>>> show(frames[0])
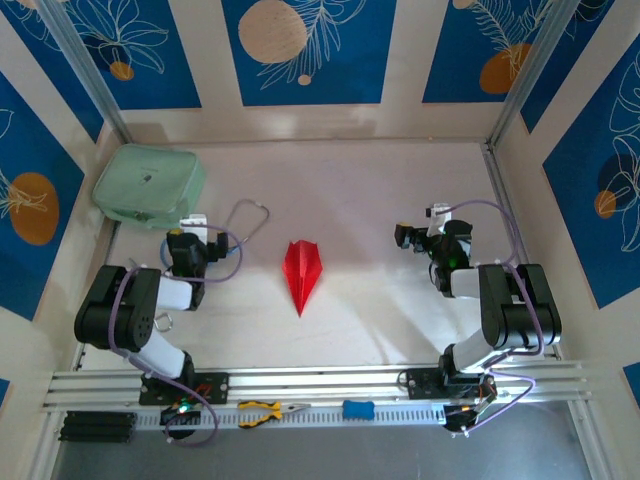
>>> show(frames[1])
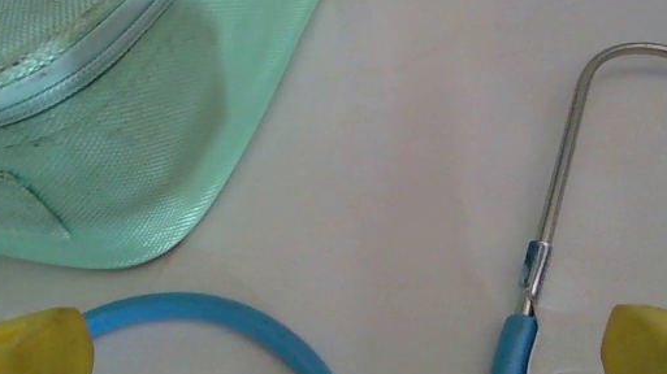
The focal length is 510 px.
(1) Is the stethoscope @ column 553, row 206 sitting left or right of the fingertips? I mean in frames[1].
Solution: right
